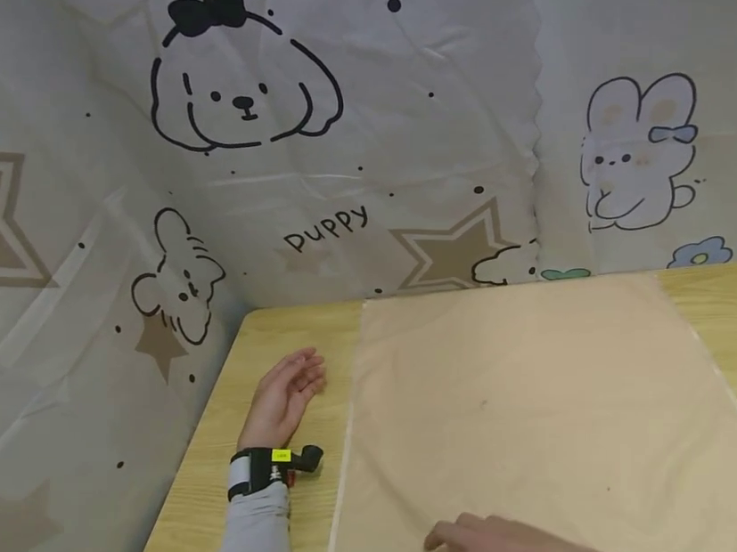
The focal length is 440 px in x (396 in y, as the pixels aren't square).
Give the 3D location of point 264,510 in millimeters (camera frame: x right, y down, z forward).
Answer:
(-112, 283, 497)

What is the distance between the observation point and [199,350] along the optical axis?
0.727 meters

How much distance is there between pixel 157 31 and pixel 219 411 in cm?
55.2

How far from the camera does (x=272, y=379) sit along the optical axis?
0.609 meters

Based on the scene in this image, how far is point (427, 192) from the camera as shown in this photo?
61.1cm

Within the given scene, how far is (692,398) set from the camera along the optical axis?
522 mm

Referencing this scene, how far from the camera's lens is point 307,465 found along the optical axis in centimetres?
53.7

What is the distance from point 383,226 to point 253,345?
1.072 feet

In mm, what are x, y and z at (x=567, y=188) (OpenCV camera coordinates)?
(272, -134, 586)

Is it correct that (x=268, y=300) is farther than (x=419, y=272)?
Yes

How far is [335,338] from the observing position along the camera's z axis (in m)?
0.739

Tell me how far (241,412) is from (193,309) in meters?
0.202

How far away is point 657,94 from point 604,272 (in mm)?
312

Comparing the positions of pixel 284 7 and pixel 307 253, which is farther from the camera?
pixel 307 253

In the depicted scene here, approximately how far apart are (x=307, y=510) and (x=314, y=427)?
0.113m

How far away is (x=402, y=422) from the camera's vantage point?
589 mm

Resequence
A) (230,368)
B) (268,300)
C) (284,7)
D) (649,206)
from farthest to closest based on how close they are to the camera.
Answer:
(268,300)
(230,368)
(649,206)
(284,7)

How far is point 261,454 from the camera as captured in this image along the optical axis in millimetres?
541

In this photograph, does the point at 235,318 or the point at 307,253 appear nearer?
the point at 307,253

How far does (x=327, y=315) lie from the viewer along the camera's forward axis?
78.5cm

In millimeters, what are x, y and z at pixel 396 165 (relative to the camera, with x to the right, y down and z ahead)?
(37, -163, 582)

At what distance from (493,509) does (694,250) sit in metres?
0.519

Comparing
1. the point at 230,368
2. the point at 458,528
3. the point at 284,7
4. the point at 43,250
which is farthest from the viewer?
the point at 230,368
